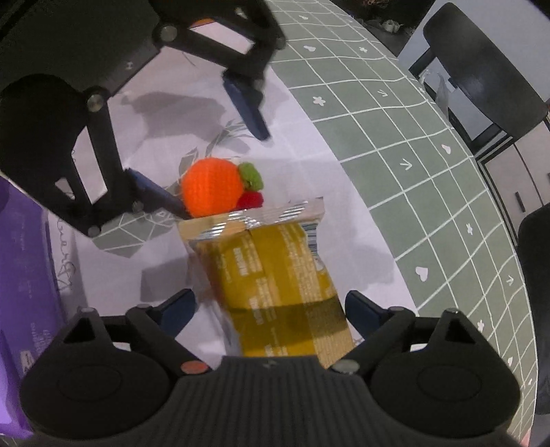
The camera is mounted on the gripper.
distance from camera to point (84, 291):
14.0 centimetres
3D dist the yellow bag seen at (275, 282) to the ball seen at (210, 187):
6.4 centimetres
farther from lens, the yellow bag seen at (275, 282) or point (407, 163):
Point (407, 163)
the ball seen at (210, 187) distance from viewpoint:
14.3 centimetres
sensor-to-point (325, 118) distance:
22.3 centimetres
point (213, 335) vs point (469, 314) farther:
Point (469, 314)
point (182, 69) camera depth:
21.5 centimetres
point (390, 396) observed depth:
4.4 centimetres
